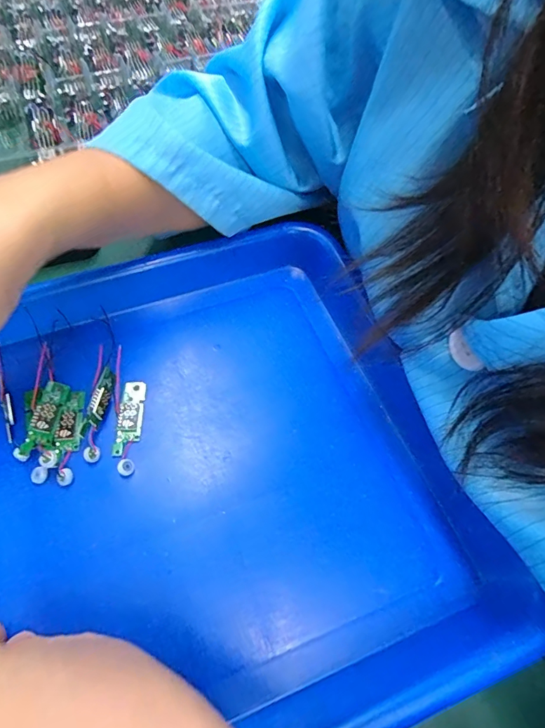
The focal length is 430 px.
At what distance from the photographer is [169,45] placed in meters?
0.407

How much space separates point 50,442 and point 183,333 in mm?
97

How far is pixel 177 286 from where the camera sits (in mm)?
272

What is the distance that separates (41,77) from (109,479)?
1.285 ft

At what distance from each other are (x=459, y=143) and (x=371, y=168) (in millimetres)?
45

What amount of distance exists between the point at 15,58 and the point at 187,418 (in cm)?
40.4

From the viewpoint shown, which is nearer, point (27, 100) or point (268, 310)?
point (268, 310)

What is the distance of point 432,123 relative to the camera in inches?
6.81

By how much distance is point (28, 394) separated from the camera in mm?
229

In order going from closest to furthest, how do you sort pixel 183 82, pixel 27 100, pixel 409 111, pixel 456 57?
pixel 456 57 < pixel 409 111 < pixel 183 82 < pixel 27 100

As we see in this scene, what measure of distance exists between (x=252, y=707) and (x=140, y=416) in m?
0.135

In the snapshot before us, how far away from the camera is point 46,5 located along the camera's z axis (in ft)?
1.366

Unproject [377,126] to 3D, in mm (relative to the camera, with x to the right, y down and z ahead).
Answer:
(49, -113, 197)

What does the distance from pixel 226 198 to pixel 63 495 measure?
181 millimetres

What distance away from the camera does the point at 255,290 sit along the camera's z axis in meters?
0.283

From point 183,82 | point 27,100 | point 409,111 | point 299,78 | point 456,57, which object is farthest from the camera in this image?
point 27,100

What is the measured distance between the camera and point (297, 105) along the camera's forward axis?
0.225 metres

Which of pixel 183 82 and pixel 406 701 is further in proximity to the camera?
pixel 183 82

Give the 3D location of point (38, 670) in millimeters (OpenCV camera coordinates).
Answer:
(-63, 82, 117)

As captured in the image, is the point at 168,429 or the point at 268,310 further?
the point at 268,310

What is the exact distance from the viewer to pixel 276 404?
248mm

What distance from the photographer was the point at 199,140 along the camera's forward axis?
0.235 meters

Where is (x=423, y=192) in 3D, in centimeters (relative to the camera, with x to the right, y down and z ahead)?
(6.4, -7.4, 18.2)
